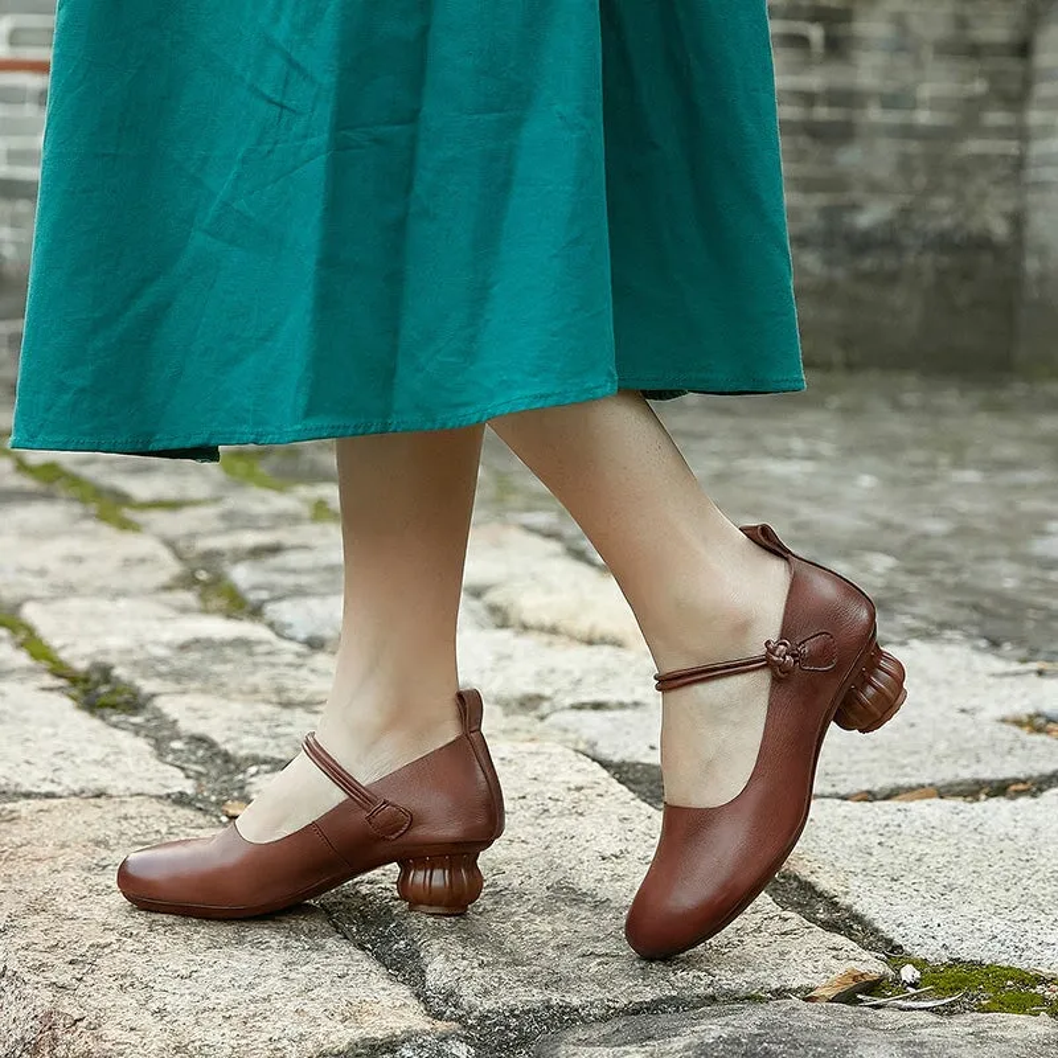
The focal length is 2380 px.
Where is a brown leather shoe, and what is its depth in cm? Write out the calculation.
Location: (784, 759)
Edge pixels: (661, 958), (856, 589)
Apparent size = √((856 − 661)² + (958 − 589)²) = 417 px
True size ≈ 23.2 cm
Distance = focal length × true size ÷ apparent size = 2380 × 23.2 ÷ 417 = 132.4 cm
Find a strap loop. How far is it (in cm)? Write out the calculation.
Location: (771, 659)
Edge pixels: (655, 683), (836, 648)
Apparent size = √((836 − 655)² + (683 − 648)²) = 184 px
True size ≈ 10.3 cm
Distance = focal length × true size ÷ apparent size = 2380 × 10.3 ÷ 184 = 133.2 cm
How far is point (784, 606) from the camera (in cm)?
133.6
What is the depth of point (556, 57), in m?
1.23
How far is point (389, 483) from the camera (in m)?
1.39
